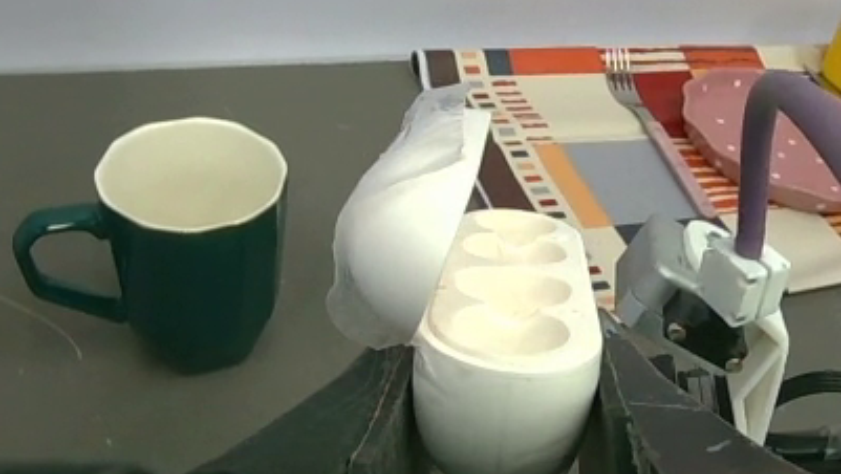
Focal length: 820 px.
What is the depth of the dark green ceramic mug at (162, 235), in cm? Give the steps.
Physical size ≈ 10.9 cm
Edge pixels: (119, 319), (222, 120)
Apparent size = √((222 − 119)² + (319 − 120)²) = 224 px
Depth = focal length × physical size ÷ apparent size = 820 × 10.9 ÷ 224 = 39.9 cm
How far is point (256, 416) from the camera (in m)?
0.414
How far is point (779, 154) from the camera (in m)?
0.693
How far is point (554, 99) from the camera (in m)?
0.702
